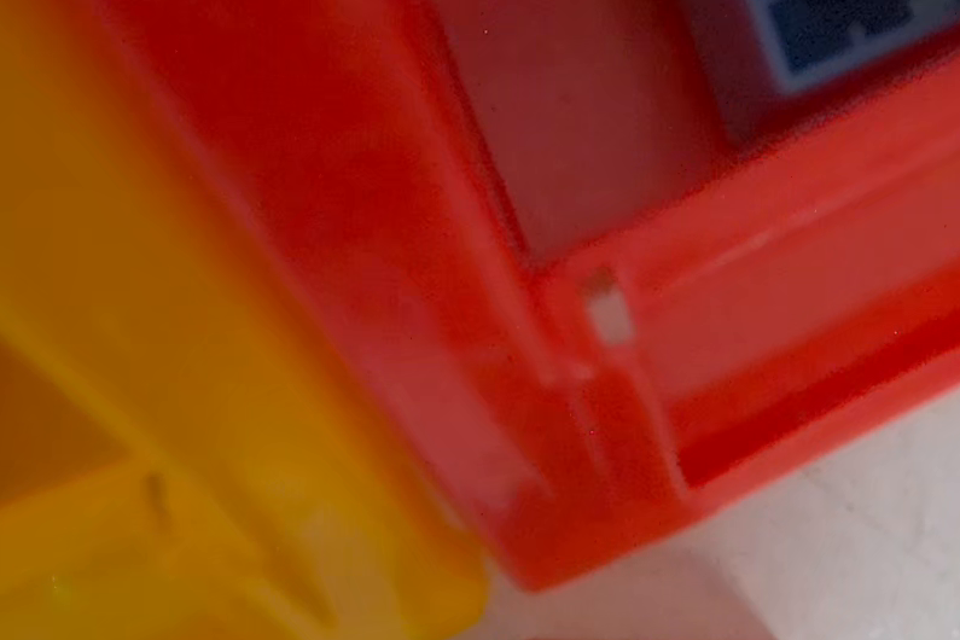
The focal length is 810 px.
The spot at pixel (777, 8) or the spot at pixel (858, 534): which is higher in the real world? the spot at pixel (777, 8)
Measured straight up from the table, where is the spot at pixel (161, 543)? 1.7 inches
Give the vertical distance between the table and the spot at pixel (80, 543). 1.8 inches
